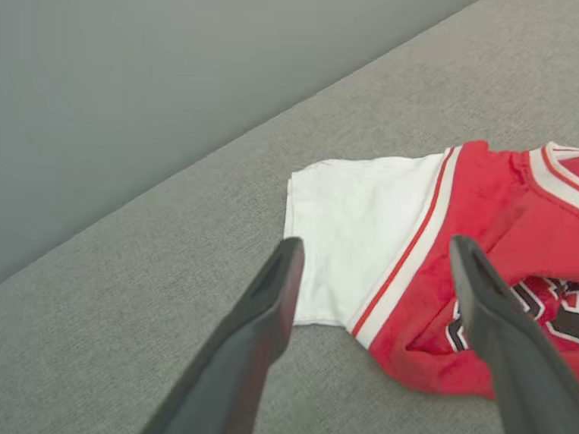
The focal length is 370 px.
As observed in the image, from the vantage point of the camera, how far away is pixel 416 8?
535 mm

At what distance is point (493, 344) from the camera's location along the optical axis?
69mm

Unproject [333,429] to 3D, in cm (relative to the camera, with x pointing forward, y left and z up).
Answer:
(20.2, -2.4, -11.8)

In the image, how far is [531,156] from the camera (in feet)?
0.786

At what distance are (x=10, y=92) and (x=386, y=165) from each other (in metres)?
0.337

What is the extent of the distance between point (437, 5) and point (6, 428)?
67.7 centimetres

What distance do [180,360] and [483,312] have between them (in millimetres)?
213

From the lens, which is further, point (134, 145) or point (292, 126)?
point (134, 145)

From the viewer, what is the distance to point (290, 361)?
0.226 m

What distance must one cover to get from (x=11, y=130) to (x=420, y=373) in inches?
16.17

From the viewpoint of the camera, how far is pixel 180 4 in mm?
419

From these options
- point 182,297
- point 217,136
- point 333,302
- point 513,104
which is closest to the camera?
point 333,302

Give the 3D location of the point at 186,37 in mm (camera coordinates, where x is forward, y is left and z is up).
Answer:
(443, 113, 201)

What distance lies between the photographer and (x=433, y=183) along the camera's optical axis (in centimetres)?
25.6

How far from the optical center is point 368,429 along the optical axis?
19.8cm

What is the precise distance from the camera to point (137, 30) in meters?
0.414

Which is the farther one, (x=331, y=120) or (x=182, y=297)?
(x=331, y=120)

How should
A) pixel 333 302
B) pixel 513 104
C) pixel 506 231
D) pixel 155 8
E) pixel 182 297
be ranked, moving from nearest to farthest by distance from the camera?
pixel 506 231, pixel 333 302, pixel 182 297, pixel 513 104, pixel 155 8

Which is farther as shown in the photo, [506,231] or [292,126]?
[292,126]

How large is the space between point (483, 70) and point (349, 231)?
0.219 m

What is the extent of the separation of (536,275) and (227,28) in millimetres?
431

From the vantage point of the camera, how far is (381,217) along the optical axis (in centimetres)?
25.7

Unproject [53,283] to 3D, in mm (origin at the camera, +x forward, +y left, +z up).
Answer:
(304, 171, -49)
